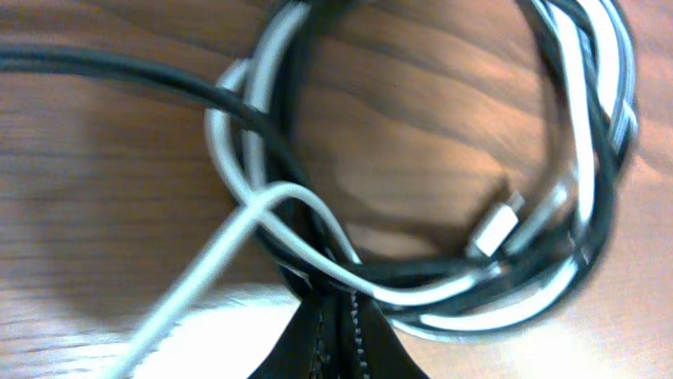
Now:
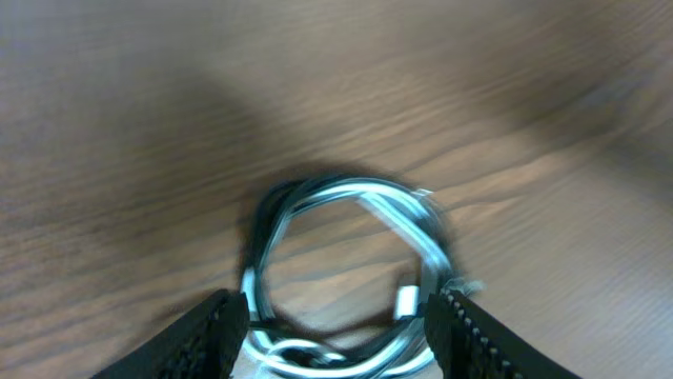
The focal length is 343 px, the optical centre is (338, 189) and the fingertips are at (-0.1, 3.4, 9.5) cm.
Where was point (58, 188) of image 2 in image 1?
out of view
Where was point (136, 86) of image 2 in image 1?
out of view
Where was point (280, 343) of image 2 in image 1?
[283, 186]
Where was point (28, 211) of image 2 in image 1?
out of view
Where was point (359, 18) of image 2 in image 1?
out of view
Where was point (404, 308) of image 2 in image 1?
[486, 240]
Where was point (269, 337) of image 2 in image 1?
[266, 159]
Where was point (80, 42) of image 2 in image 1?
out of view
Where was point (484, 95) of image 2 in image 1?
out of view
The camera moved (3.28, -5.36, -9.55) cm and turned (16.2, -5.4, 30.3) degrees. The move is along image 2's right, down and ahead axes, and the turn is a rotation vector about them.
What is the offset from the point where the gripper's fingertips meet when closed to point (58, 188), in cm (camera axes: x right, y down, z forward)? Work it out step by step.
Same point in image 1: out of view, so can't triangulate
Depth by eye ≈ 17.5 cm
Right of the camera ≈ -14.5 cm
Down from the camera ≈ 0.0 cm
Offset = (right, down, depth) - fingertips = (-14.5, 0.0, 17.5) - (-0.1, 3.4, 9.5) = (-14.4, -3.4, 8.0) cm
Is that point where the fingertips would close? no
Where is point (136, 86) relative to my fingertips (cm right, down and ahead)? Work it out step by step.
Same point in image 1: out of view, so can't triangulate
Depth by eye ≈ 19.6 cm
Right of the camera ≈ -11.7 cm
Down from the camera ≈ -6.0 cm
Offset = (right, down, depth) - fingertips = (-11.7, -6.0, 19.6) - (-0.1, 3.4, 9.5) = (-11.6, -9.4, 10.1) cm
Is that point where the fingertips would close? no
